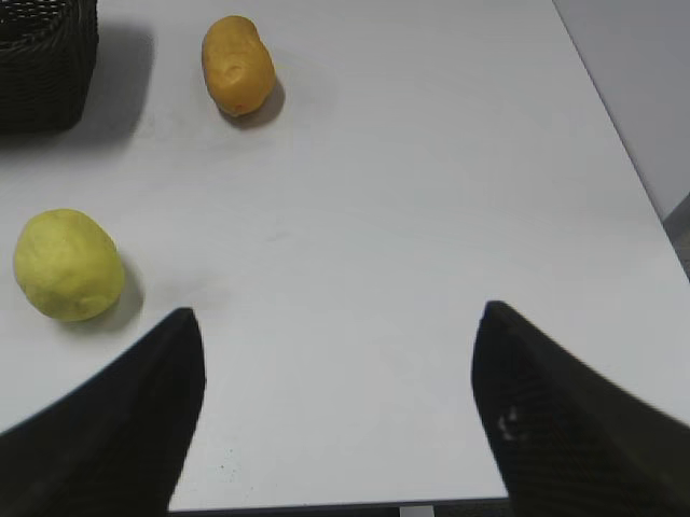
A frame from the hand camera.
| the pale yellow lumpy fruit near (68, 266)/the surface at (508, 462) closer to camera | the surface at (508, 462) |
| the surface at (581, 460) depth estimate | 75 millimetres |
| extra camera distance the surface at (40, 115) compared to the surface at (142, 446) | 348 millimetres |
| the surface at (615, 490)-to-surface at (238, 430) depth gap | 255 millimetres |
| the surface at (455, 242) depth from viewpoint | 403 millimetres |
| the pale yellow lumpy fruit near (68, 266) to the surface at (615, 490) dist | 322 millimetres |
